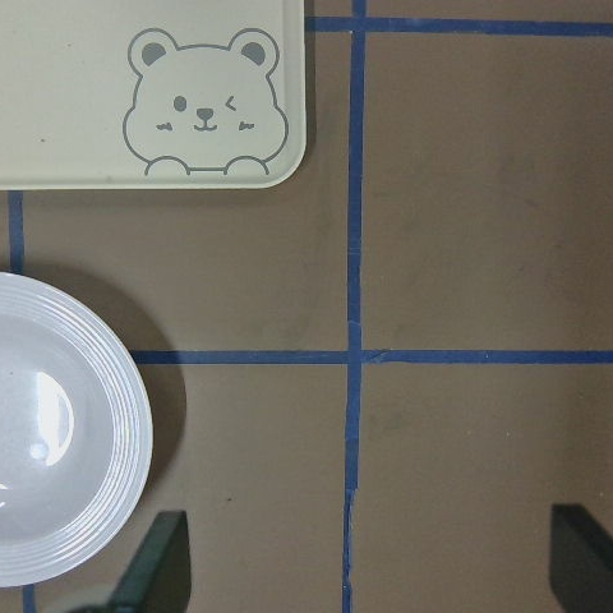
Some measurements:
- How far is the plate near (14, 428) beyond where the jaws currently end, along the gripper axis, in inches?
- 10.5 inches
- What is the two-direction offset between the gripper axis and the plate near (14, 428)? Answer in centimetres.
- 23.7 centimetres left; 6.1 centimetres down
